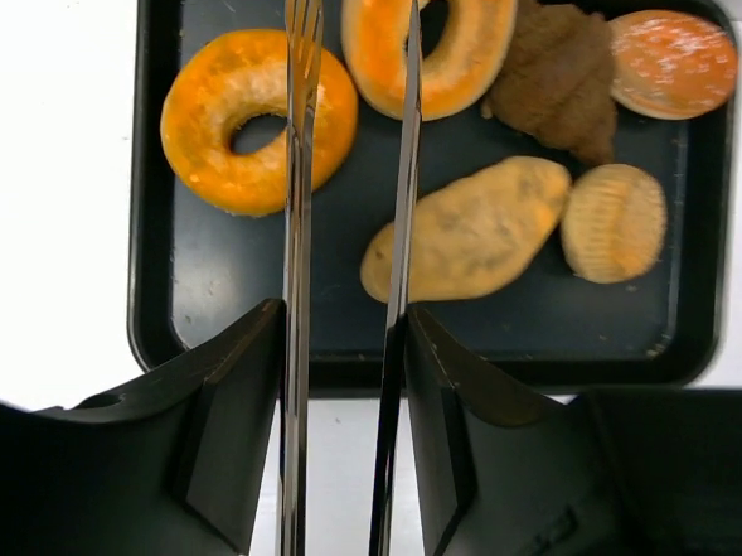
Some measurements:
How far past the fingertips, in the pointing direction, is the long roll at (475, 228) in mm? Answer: Something like 89 millimeters.
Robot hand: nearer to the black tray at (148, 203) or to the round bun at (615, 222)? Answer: The black tray is nearer.
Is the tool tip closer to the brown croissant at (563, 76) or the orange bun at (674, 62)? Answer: The brown croissant is nearest.
